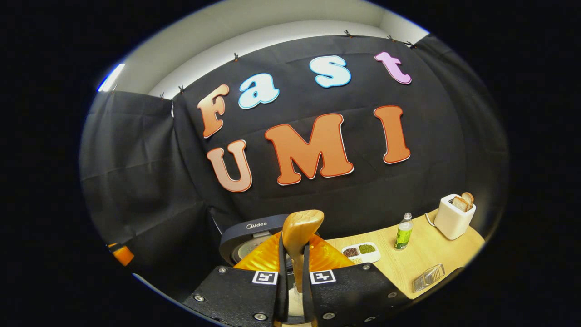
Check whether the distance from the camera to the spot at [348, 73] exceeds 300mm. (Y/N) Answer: Y
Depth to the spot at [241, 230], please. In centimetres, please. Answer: around 22.1cm
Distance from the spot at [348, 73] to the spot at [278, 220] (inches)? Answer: around 29.9in
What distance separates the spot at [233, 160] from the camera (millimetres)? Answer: around 752mm
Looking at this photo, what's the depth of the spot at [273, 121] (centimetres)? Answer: around 65.6cm
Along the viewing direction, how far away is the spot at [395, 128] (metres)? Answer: around 0.535m
